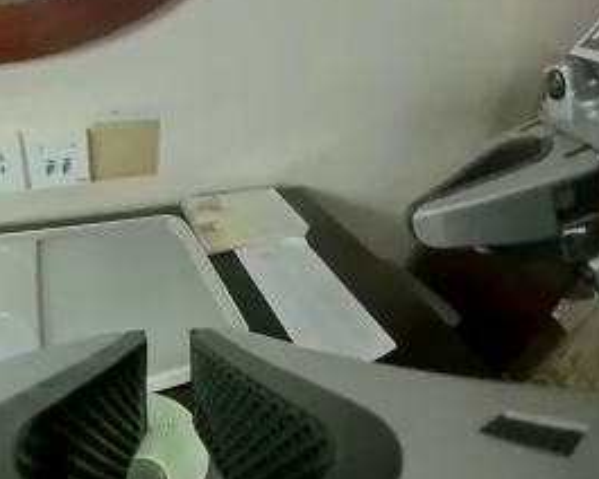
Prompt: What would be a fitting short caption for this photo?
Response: Robot gripper above a dark tabletop

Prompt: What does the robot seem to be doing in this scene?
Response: Reaching for a pale green object

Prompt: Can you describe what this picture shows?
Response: A gripper with dark, textured finger pads is over a pale green round object near a light-coloured tray and a white rectangular item on a dark table, with another grey robotic gripper at the right against a plain wall.

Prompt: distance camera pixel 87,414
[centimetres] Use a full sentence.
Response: In camera coordinates, pixel 87,414 has a depth of 8.1 cm.

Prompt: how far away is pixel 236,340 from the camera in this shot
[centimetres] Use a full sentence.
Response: The image puts pixel 236,340 at a depth of 10.8 cm.

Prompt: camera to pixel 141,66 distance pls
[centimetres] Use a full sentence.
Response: Pixel 141,66 has a depth from the camera of 37.4 cm.

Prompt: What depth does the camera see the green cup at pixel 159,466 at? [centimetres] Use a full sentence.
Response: Along the camera's viewing axis, the green cup at pixel 159,466 is 25.5 cm out.

